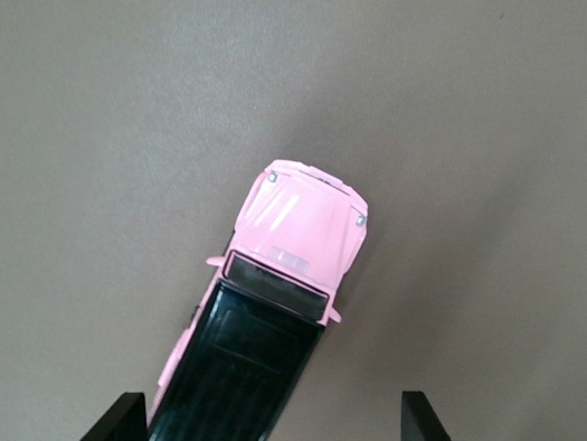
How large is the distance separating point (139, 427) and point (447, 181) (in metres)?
0.158

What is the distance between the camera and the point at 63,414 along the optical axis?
0.198m

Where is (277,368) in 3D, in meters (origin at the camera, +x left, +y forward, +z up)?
(0.006, 0.156, -0.054)

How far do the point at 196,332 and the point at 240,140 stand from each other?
8.4 centimetres

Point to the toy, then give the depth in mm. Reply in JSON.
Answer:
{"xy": [265, 344], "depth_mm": 156}

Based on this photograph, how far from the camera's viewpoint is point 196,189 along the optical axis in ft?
0.629

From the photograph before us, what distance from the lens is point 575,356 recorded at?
0.204 meters

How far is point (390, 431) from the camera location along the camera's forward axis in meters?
0.204

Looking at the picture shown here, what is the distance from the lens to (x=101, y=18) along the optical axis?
0.602 feet

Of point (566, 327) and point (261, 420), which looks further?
point (566, 327)

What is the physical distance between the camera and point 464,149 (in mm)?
194

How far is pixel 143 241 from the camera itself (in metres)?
0.193

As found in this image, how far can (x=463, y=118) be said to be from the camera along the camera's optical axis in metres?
0.193

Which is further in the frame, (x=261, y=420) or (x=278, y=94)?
(x=278, y=94)

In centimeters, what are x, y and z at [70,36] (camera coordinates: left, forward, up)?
(9.3, 18.4, 7.7)

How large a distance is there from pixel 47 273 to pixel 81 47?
0.323 ft

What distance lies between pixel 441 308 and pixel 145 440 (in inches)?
5.36
